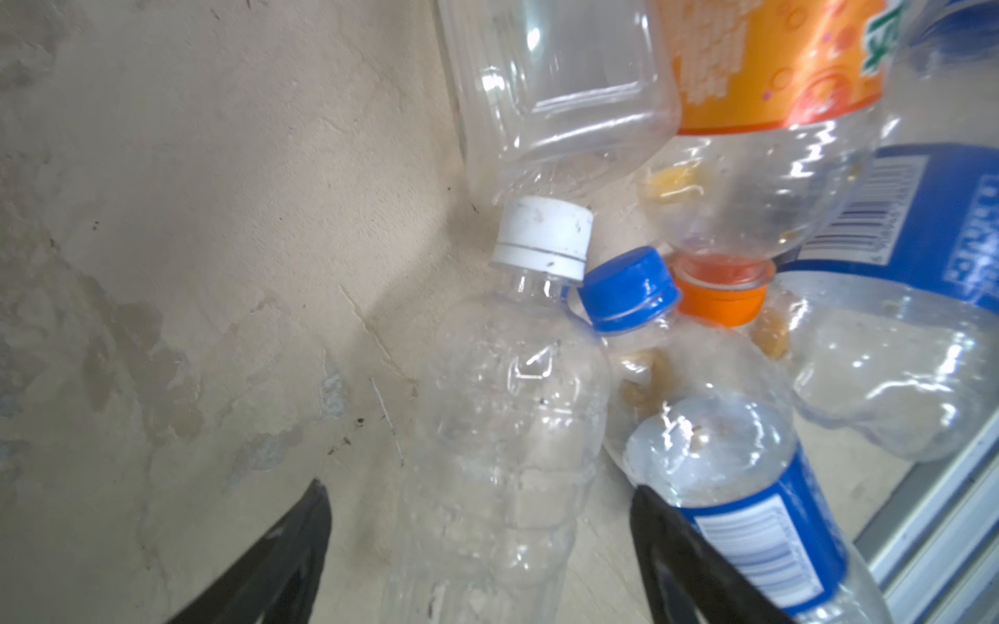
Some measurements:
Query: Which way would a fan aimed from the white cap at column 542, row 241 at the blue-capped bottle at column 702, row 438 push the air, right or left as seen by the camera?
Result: right
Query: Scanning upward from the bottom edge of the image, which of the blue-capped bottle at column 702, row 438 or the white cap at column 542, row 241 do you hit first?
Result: the blue-capped bottle
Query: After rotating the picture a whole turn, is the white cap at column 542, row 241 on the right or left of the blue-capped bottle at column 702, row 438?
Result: left
